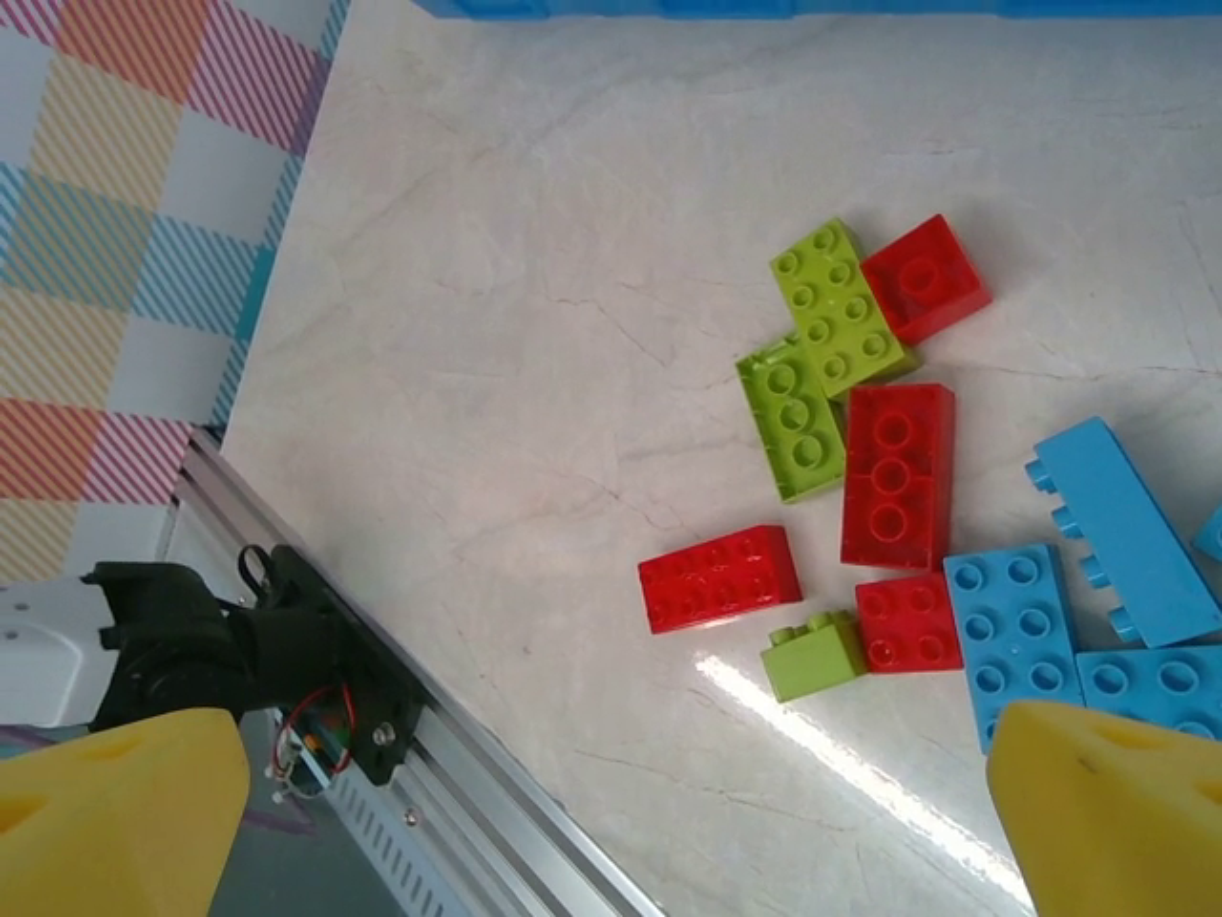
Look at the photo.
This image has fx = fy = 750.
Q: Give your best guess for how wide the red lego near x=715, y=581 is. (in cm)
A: Approximately 3.2 centimetres.
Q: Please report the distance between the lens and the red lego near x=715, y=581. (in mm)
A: Approximately 305 millimetres.
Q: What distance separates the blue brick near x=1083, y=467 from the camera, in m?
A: Approximately 0.216 metres.
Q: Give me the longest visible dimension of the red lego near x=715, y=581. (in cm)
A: Approximately 6.6 centimetres.
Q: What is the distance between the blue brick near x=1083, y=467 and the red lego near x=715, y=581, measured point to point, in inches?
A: Approximately 5.4 inches.
